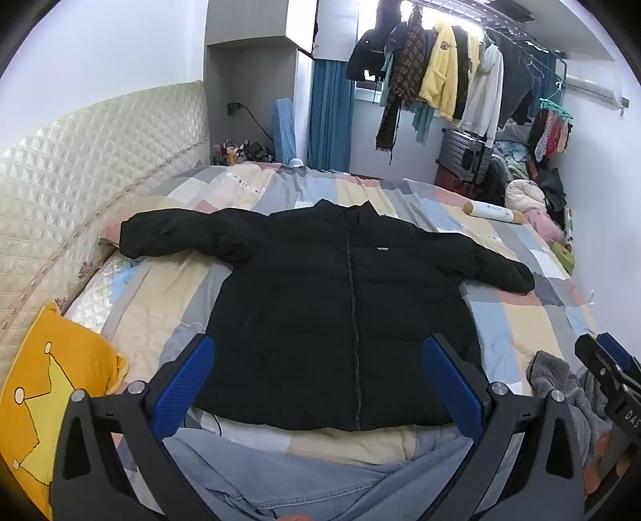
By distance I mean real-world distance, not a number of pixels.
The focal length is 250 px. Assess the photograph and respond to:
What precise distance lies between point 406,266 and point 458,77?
1.27 m

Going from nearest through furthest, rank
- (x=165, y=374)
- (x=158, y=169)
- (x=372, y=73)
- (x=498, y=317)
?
(x=165, y=374) → (x=498, y=317) → (x=158, y=169) → (x=372, y=73)

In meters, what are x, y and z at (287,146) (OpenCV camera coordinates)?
(-0.172, -0.674, 1.298)

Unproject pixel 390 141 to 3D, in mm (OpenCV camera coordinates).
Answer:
(499, -834, 1484)

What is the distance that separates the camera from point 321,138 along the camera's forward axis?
2.11 m

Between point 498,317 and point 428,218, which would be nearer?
point 498,317

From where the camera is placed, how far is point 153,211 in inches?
23.55

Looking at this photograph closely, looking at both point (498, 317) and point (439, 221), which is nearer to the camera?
point (498, 317)

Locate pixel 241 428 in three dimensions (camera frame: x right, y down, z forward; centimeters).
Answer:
(-12.6, 27.2, 32.8)

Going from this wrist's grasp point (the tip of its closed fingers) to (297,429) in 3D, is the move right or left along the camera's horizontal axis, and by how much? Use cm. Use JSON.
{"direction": "left", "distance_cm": 3.0}

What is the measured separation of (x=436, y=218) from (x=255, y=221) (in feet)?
2.25

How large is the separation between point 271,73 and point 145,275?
142.3 cm

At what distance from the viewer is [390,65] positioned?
127.7cm

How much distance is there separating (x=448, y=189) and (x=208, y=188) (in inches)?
81.66

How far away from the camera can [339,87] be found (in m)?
1.80

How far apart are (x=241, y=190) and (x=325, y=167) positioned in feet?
5.23

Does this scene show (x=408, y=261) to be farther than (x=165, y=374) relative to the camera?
Yes

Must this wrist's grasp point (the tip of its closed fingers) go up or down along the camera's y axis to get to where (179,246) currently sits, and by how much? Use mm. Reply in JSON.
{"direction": "up", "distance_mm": 79}

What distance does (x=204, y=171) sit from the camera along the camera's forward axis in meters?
0.91

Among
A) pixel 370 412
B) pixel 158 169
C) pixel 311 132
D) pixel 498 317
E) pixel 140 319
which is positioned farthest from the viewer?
pixel 311 132

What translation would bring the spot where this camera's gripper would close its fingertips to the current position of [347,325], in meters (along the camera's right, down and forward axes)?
(0.056, 0.080, 0.320)

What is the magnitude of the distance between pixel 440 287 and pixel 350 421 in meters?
0.40

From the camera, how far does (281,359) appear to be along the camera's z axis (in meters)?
0.39

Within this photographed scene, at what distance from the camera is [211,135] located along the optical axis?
1197 millimetres

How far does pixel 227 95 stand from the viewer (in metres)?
1.24

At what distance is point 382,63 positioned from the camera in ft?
4.35

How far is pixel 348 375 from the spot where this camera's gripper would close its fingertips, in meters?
0.28
